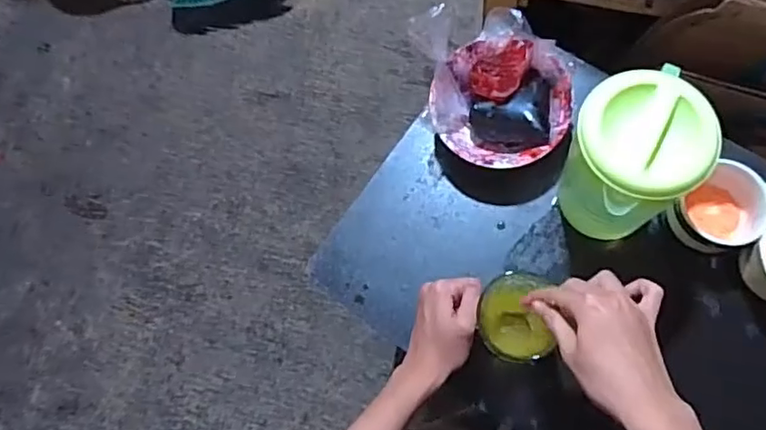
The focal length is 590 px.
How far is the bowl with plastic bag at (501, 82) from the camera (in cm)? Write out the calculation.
Edges: (496, 9), (496, 170)
Actual size ≈ 17.9 cm
Apparent size = 170 - 9 = 161 px
Distance from the camera = focal length * actual size / apparent size = 590 * 17.9 / 161 = 65.6 cm
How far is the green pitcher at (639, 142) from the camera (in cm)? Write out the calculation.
Edges: (559, 209), (706, 98)
Actual size ≈ 17.6 cm
Apparent size = sqrt((706 - 559)^2 + (209 - 98)^2) = 184 px
Distance from the camera = focal length * actual size / apparent size = 590 * 17.6 / 184 = 56.4 cm
